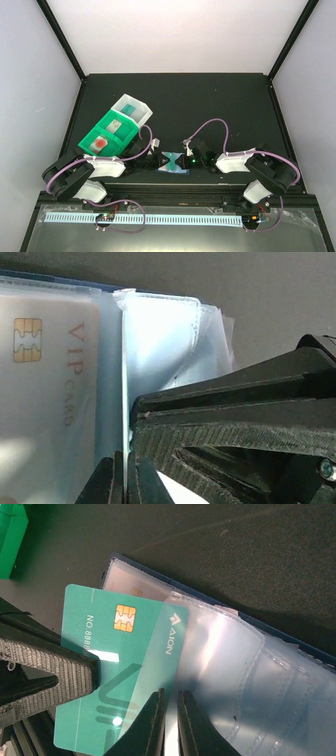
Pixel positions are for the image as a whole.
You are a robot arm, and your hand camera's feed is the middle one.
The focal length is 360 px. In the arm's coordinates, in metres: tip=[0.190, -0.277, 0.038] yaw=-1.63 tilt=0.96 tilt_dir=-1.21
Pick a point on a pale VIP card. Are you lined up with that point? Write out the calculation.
Pale VIP card: at (3, 421)
Spot straight below the gripper: (69, 455)
Gap right in the image: about -0.022 m
Gap up in the image: about 0.016 m
Image right, in the arm's axes = (cos(yaw), sin(yaw)) = (cos(-1.63), sin(-1.63)) = (-0.059, -0.998)
Image up, in the arm's axes = (-sin(yaw), cos(yaw)) = (0.998, -0.059)
Move = gap right * image right + gap up * image up = -0.022 * (-0.059, -0.998) + 0.016 * (0.998, -0.059) = (0.017, 0.021) m
Target = tip + move = (0.190, -0.277) + (0.017, 0.021) = (0.207, -0.256) m
Distance to move = sqrt(0.017^2 + 0.021^2) = 0.027 m
Lined up (within 0.02 m)? 0.027 >= 0.02, so no
